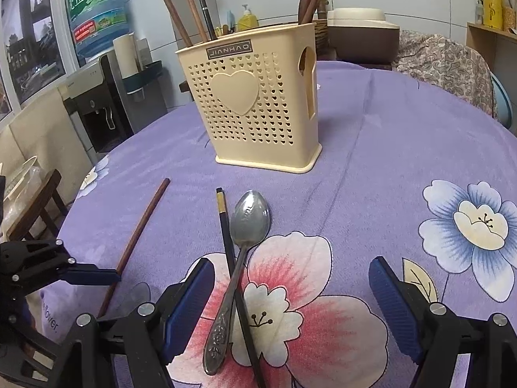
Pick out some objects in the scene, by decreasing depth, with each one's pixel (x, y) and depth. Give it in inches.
- yellow soap bottle: [248, 20]; 36.8 in
- brown rice cooker: [357, 35]; 22.8 in
- white paper roll: [124, 46]; 22.6 in
- beige plastic utensil holder: [253, 91]; 8.4 in
- metal spoon: [250, 221]; 8.1 in

